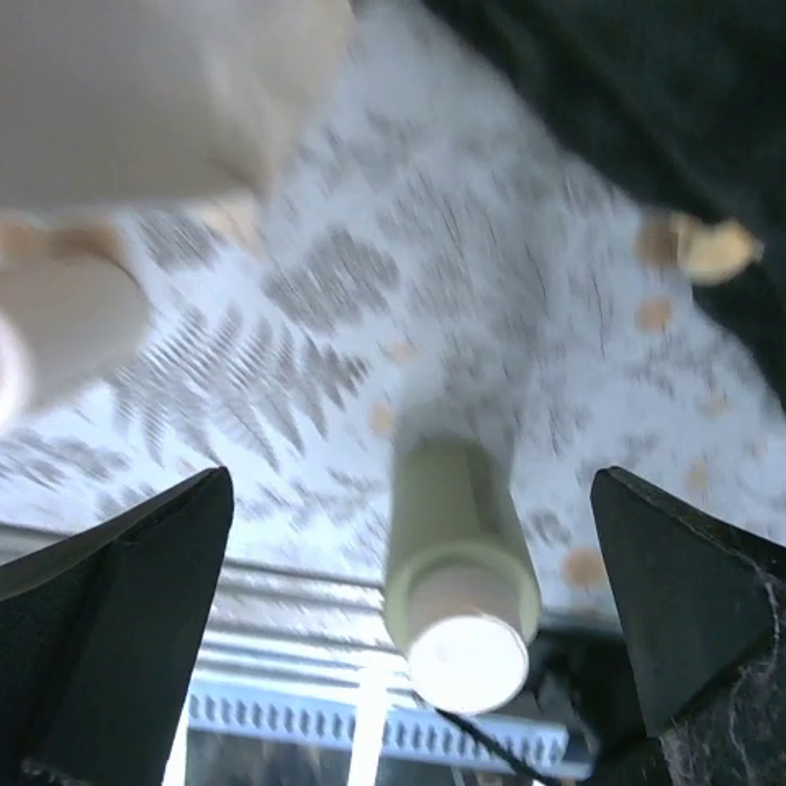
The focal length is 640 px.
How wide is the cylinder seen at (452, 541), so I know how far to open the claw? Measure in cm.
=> 6 cm
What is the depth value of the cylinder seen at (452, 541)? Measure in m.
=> 0.27 m
